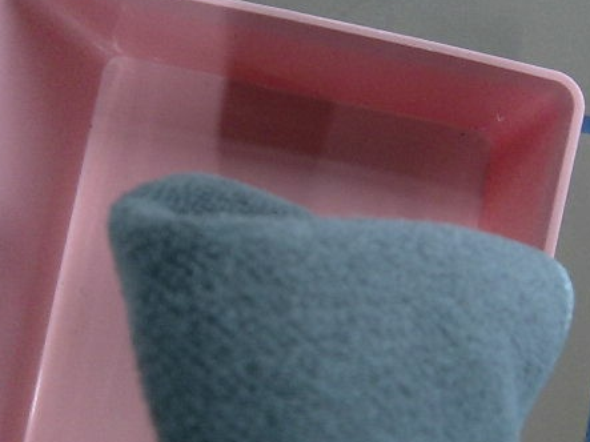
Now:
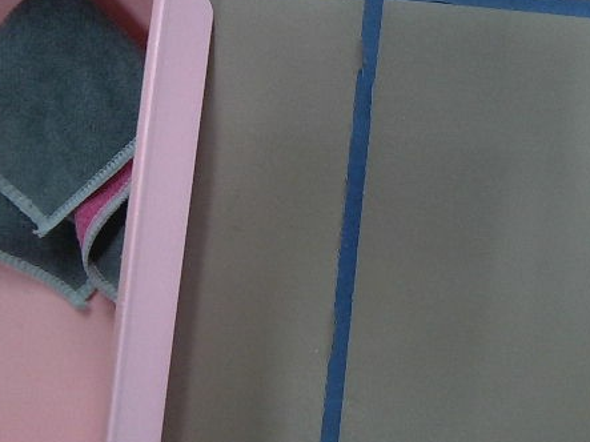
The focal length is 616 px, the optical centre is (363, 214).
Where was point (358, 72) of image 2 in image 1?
out of view
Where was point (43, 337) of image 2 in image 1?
out of view
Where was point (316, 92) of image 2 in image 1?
[584, 230]
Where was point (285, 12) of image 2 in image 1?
hidden
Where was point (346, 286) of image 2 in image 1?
out of view
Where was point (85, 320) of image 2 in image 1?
hidden
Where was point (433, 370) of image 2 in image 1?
out of view
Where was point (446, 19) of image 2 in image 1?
out of view
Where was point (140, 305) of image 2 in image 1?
out of view
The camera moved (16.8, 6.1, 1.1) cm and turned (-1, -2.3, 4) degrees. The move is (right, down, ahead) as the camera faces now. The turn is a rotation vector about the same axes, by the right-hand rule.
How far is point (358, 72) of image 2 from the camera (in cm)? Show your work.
In image 1: out of view, so can't triangulate
Depth ~ 34.0 cm
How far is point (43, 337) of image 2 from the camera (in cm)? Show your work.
In image 1: out of view, so can't triangulate
Depth ~ 33.9 cm
